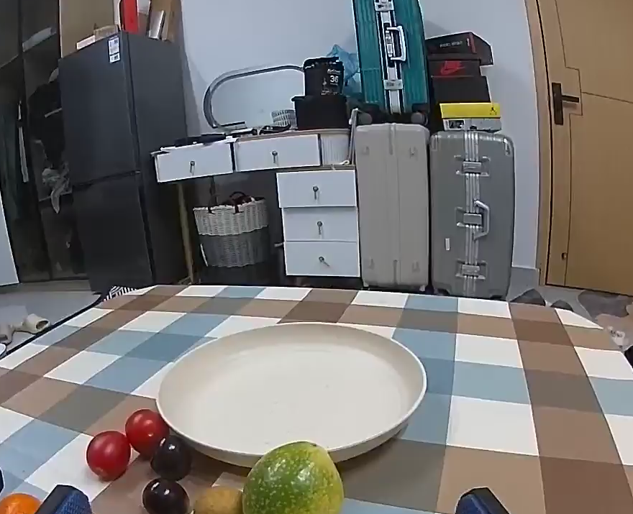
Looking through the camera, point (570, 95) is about 2.10 meters away.
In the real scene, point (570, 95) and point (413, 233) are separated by 1.34 meters, point to point.
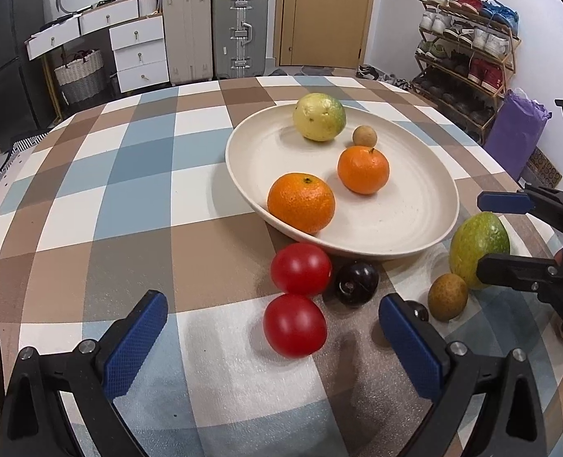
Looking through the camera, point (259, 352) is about 0.13 meters away.
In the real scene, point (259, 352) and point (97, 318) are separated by 0.11 meters, point to point.
